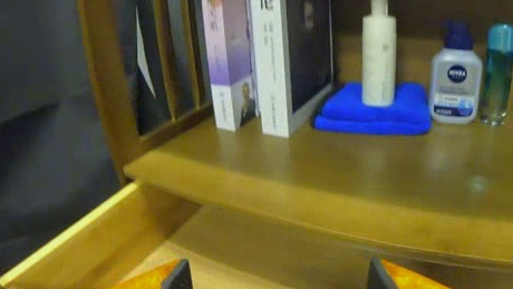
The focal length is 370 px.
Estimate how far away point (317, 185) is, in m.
0.32
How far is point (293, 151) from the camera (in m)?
0.39
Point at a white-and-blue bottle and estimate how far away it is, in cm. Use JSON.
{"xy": [454, 89], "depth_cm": 39.4}
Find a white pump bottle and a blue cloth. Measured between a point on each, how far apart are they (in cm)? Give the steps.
White pump bottle: pixel (380, 26), depth ≈ 41.9 cm
Blue cloth: pixel (346, 117), depth ≈ 41.9 cm
Difference in the image plane ≈ 13.5 cm
Depth difference = 41.9 - 41.9 = 0.0 cm
Straight-line distance = √(difference in the image plane² + depth difference²) = √(13.5² + 0.0²) = 13.5 cm
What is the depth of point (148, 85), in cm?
92.0
